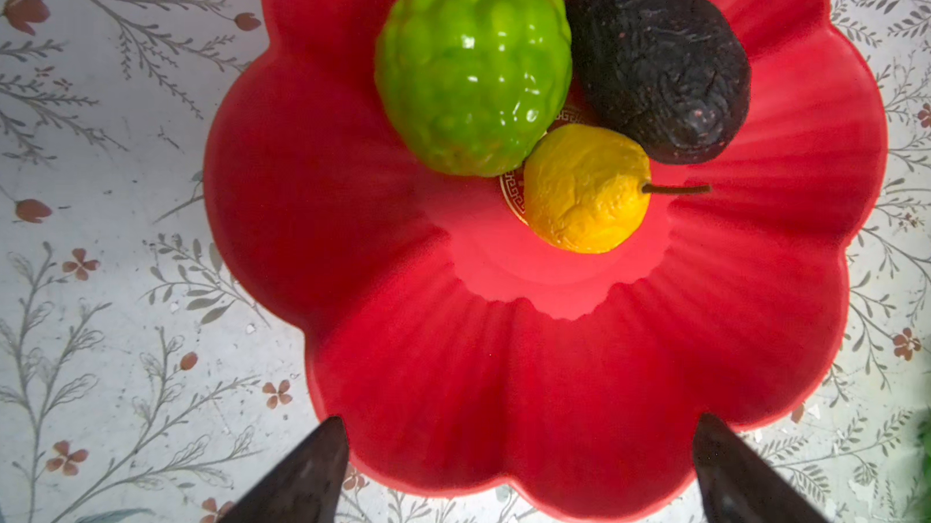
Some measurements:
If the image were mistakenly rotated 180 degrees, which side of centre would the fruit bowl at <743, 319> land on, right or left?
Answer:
left
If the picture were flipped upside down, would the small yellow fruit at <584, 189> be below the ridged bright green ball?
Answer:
no
